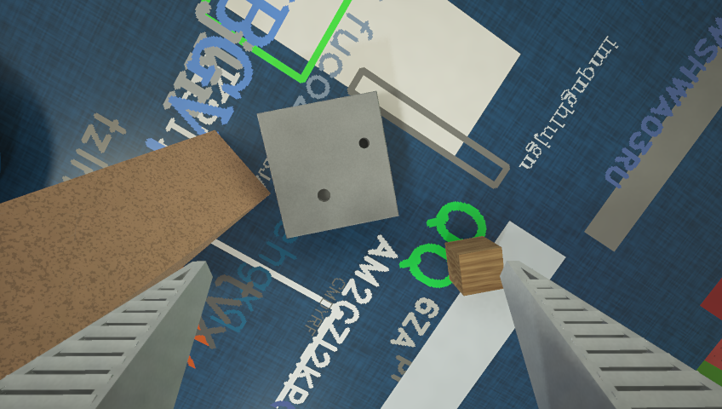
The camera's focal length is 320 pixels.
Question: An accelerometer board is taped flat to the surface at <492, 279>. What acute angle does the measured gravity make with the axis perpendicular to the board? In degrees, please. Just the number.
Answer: 0

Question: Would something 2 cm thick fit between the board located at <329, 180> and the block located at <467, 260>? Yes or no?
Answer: Yes.

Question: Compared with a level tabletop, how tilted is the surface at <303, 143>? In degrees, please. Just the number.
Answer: 0

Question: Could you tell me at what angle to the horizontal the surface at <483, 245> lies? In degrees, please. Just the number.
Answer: 89

